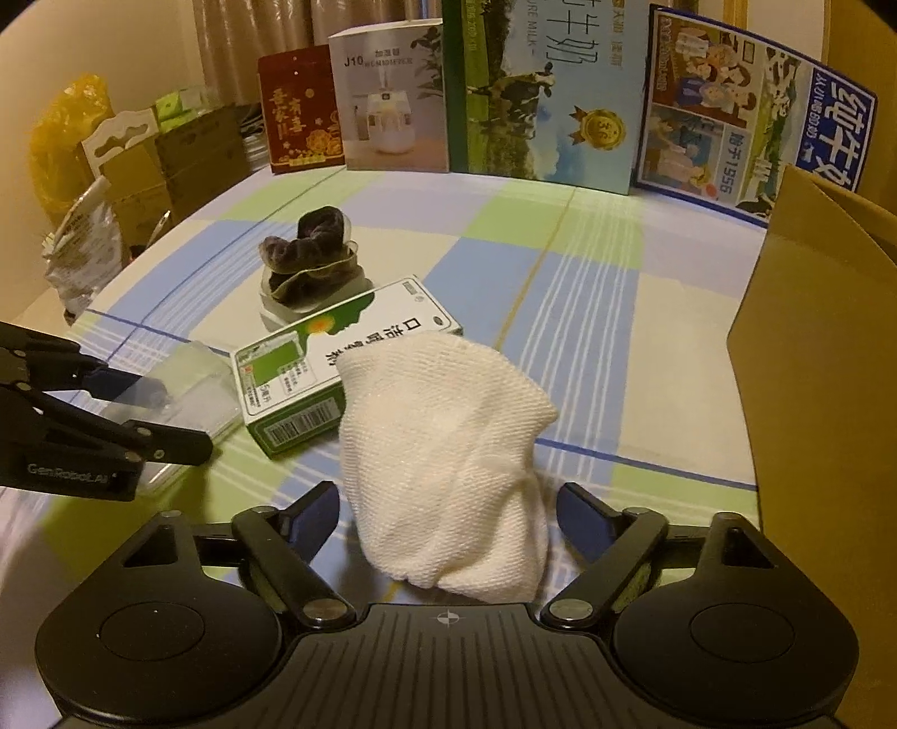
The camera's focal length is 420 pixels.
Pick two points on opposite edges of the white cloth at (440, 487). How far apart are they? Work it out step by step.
Actual span ≈ 7.4 cm
Opposite edges: (433, 587), (451, 335)
Span in pixels = √((451 - 433)² + (587 - 335)²) = 253 px
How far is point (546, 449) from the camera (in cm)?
19.0
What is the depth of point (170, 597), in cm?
5.1
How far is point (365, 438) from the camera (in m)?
0.122
